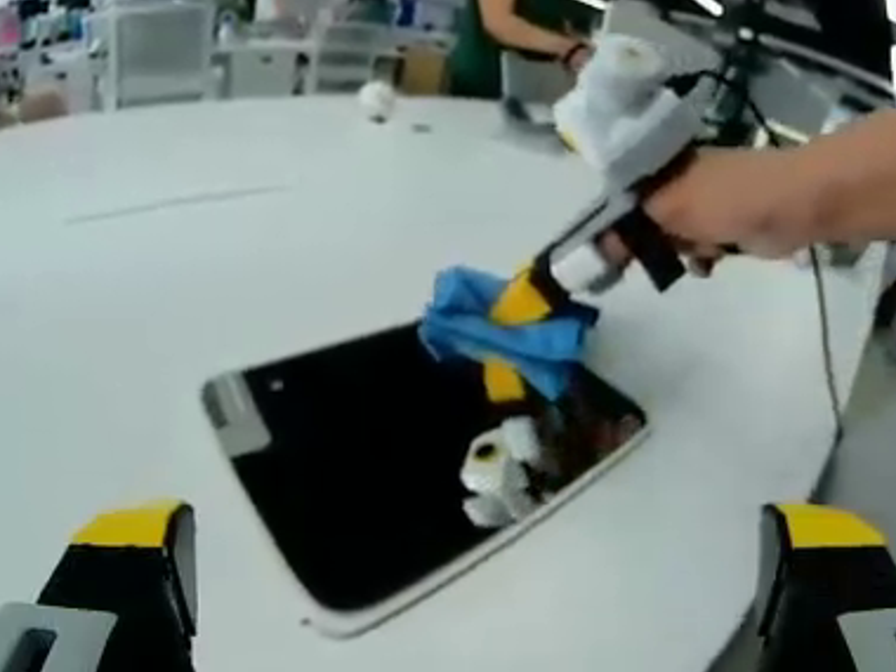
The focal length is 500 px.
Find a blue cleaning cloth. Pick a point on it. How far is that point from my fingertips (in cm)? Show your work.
Where the fingertips would meet: pixel (452, 482), depth ≈ 12.4 cm
Blue cleaning cloth: pixel (543, 350), depth ≈ 32.1 cm
Ahead = object depth - fingertip depth = 32.1 - 12.4 = 19.7 cm
Right of the fingertips ≈ 5.5 cm
Down from the fingertips ≈ -1.1 cm
Straight-line distance = sqrt(ahead^2 + right^2 + down^2) = sqrt(19.7^2 + 5.5^2 + (-1.1)^2) = 20.5 cm
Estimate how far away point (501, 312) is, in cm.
33.9
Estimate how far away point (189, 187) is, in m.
0.50
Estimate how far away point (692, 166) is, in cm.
25.7
